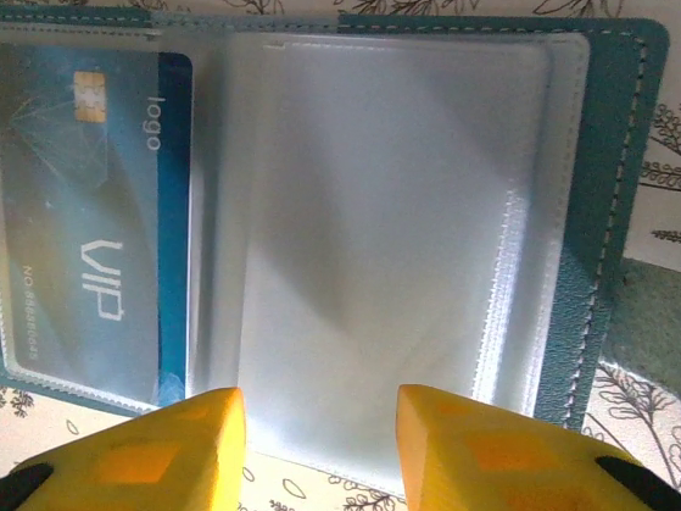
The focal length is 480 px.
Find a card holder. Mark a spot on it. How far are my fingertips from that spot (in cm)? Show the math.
Where the fingertips would meet: pixel (321, 411), depth ≈ 9.3 cm
Card holder: pixel (389, 233), depth ≈ 9.8 cm
Ahead = object depth - fingertip depth = 9.8 - 9.3 = 0.5 cm
Right of the fingertips ≈ 1.4 cm
Down from the fingertips ≈ -3.5 cm
Straight-line distance = sqrt(ahead^2 + right^2 + down^2) = sqrt(0.5^2 + 1.4^2 + (-3.5)^2) = 3.8 cm
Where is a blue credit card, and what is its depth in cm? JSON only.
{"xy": [90, 133], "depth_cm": 11.3}
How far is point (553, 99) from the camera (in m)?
0.088
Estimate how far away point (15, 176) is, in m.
0.125
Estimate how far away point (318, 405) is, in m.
0.111
